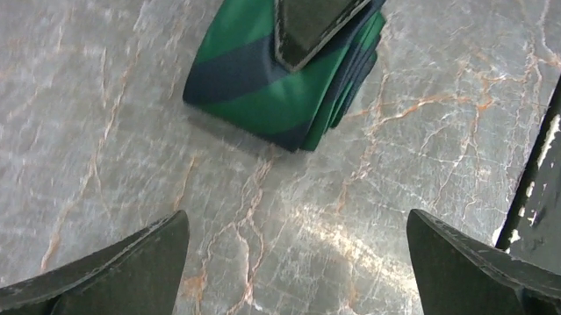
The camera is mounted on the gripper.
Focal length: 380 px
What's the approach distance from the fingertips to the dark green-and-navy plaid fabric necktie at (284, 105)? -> 5.3cm
